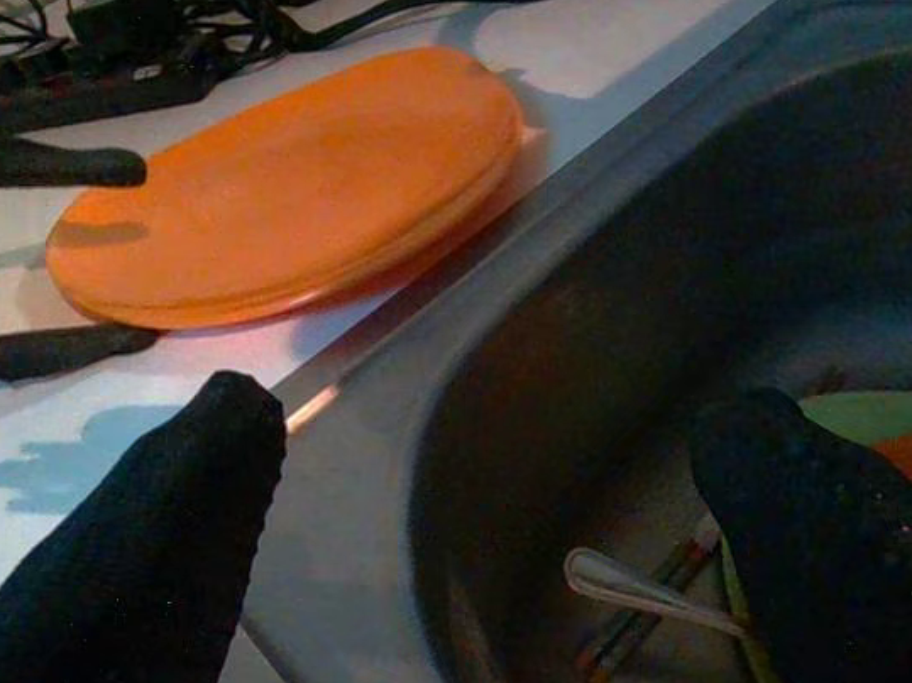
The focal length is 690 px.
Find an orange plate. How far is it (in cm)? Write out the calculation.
Position in the image: (295, 200)
Endpoints: (76, 304), (515, 101)
Span in the image = √((515 - 76)² + (304 - 101)²) = 484 px
True span ≈ 22.0 cm
Distance from the camera = focal length · true span / span in the image = 690 · 22.0 / 484 = 31.4 cm
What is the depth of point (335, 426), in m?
0.213
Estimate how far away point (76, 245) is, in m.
0.331
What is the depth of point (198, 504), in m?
0.073
